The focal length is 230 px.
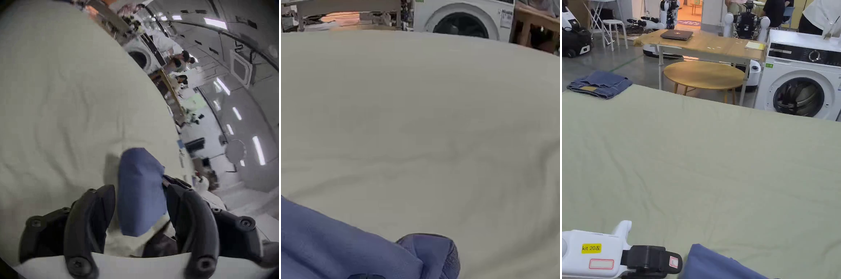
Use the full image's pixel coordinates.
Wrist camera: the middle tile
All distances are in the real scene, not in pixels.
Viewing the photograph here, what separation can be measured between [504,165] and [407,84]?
189 mm

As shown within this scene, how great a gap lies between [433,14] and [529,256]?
138.9 centimetres

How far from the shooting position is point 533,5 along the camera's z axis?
1.81m

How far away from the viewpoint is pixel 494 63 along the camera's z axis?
52.8cm

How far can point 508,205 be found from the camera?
17.3 centimetres

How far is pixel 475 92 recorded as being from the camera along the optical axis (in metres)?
0.35

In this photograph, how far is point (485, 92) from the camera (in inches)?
13.99

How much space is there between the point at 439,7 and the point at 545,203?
4.381 ft

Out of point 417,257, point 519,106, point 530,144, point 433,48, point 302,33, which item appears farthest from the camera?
point 302,33

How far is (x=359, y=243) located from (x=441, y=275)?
0.208 feet

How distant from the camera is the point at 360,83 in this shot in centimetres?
33.0

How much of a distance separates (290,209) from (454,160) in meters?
0.15

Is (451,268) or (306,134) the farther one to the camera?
(306,134)

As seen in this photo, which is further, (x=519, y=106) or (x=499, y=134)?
(x=519, y=106)

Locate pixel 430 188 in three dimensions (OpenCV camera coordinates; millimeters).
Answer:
(8, 37, 177)

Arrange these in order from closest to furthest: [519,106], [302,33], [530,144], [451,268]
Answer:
[451,268]
[530,144]
[519,106]
[302,33]

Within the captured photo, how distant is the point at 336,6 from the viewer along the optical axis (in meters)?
1.33

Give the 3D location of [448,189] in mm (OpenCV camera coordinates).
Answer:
(23, 38, 179)

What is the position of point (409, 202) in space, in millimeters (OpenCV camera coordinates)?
(-7, 45, 163)

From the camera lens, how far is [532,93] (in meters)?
0.39

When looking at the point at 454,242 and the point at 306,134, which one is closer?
the point at 454,242

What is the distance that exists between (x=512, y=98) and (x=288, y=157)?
319 mm

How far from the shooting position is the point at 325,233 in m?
0.15
